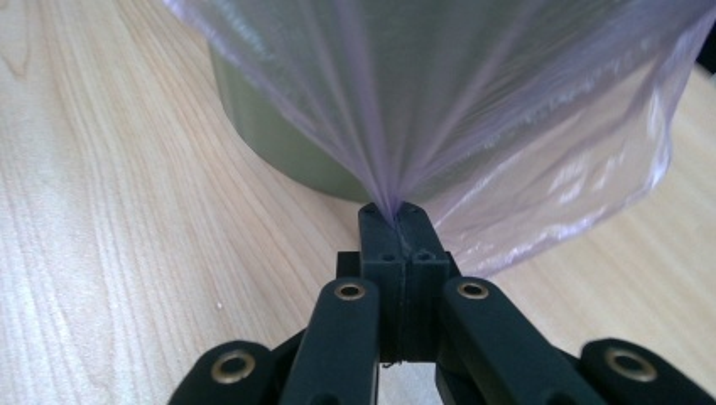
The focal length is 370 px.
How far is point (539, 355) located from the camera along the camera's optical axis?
0.171 feet

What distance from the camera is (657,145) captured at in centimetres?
24.9

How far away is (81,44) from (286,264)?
0.150m

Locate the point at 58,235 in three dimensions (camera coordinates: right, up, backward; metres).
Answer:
(-0.108, -0.012, -0.131)

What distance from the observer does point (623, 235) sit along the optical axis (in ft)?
0.658

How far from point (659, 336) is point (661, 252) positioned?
0.052m

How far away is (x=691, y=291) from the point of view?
19.1 centimetres

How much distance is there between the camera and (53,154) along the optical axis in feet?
0.478

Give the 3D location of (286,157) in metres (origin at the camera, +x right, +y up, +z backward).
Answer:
(-0.030, 0.019, -0.157)

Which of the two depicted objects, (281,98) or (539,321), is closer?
(281,98)

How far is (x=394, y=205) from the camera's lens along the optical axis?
10.1 cm

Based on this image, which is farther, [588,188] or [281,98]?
[588,188]

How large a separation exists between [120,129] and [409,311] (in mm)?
151

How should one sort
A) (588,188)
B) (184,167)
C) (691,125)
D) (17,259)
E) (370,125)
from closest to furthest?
(370,125) → (17,259) → (184,167) → (588,188) → (691,125)

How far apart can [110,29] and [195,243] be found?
131 mm

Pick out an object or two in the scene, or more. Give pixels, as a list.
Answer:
- film [471, 83]

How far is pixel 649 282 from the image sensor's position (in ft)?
0.614

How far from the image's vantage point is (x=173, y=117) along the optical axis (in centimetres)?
16.8
